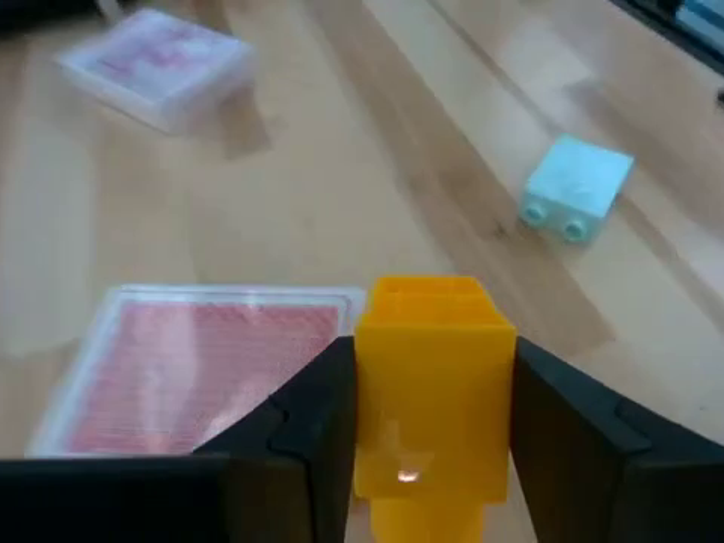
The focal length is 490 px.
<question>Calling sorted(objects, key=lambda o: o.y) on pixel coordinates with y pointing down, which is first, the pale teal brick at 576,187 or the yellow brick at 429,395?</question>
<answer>The pale teal brick</answer>
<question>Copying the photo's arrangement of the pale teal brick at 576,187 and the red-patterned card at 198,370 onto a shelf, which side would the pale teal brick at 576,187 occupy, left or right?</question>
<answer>Right</answer>
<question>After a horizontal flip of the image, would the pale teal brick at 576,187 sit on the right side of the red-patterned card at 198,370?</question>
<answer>No</answer>
